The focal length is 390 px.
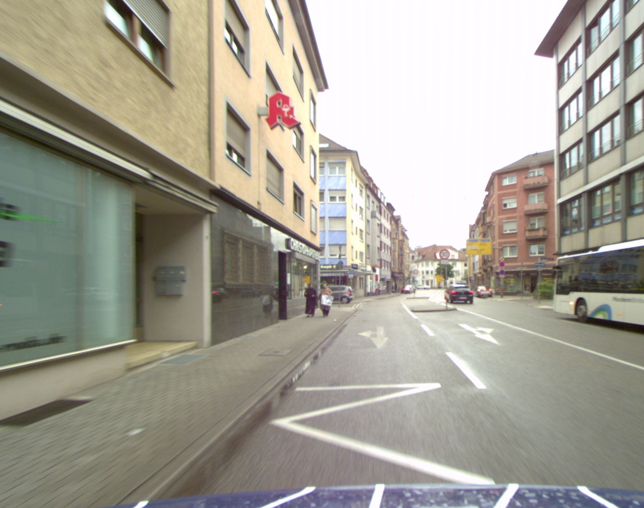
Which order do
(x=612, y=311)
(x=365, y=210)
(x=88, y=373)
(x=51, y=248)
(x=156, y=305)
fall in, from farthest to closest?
(x=365, y=210) → (x=612, y=311) → (x=156, y=305) → (x=88, y=373) → (x=51, y=248)

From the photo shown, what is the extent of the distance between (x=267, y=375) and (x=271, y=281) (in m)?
7.40

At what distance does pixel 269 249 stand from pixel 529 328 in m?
9.43

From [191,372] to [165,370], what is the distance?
55cm

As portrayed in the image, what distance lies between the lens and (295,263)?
17.8 m

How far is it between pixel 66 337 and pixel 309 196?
17315 mm

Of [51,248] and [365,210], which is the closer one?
[51,248]

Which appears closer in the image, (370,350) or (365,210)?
(370,350)

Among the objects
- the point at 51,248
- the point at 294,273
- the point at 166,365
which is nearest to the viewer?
the point at 51,248

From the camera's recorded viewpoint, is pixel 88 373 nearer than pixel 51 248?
No

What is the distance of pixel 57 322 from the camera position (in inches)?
218

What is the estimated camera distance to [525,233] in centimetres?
4747

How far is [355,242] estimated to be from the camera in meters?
43.7

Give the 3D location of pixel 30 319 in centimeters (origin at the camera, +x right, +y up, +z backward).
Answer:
(-333, -79, -512)

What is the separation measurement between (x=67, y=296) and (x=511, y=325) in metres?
12.9

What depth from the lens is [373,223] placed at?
5486 centimetres

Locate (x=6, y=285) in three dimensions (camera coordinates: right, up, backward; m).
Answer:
(-3.35, -0.37, -4.83)

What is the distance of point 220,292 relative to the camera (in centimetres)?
1015

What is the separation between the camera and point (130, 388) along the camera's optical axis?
6490mm

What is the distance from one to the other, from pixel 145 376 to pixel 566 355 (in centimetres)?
824

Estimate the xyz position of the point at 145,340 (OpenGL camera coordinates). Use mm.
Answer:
(-3892, -2009, -9536)

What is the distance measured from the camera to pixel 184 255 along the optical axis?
31.3 ft

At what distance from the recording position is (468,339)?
10.6 meters
